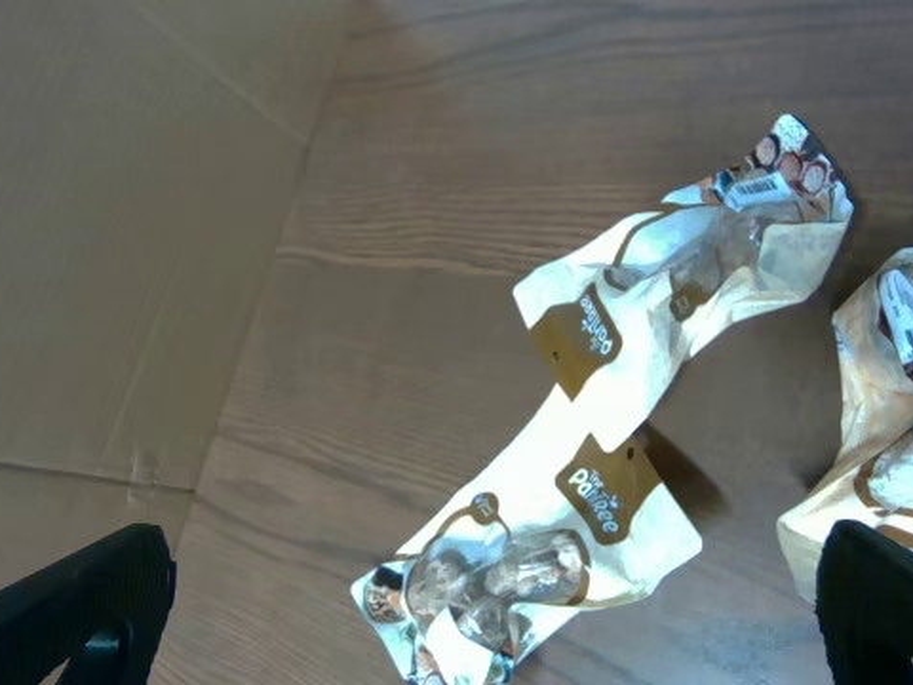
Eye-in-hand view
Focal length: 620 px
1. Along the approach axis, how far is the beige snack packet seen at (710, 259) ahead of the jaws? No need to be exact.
~30 cm
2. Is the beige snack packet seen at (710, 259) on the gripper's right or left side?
Right
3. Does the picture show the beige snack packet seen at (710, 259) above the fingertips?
Yes
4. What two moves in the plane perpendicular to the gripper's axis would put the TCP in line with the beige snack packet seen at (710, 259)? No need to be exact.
Right: 16 cm, then down: 5 cm
